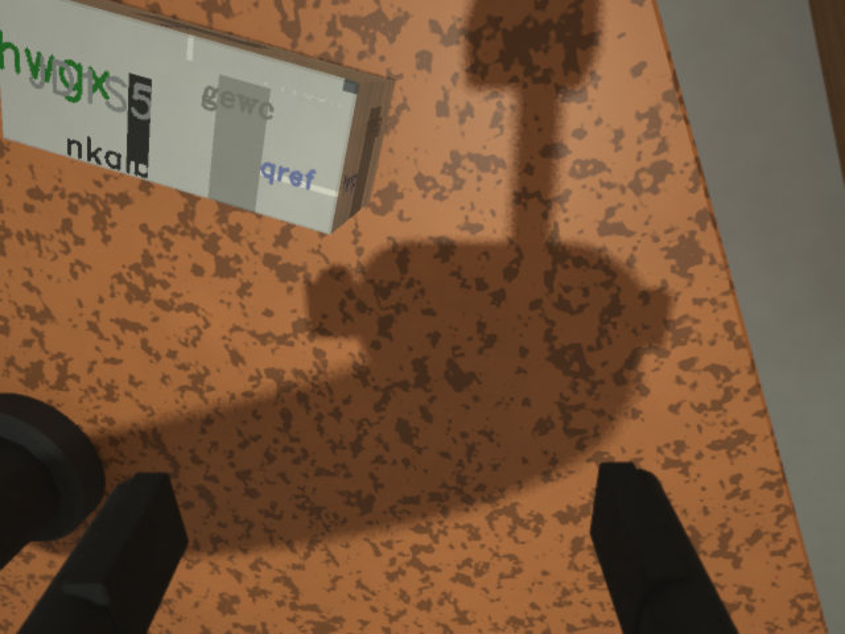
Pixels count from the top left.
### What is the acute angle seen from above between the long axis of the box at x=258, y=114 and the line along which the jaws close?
around 16°

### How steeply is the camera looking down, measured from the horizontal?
around 65°

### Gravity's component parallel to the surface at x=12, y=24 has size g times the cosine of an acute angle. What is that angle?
around 90°

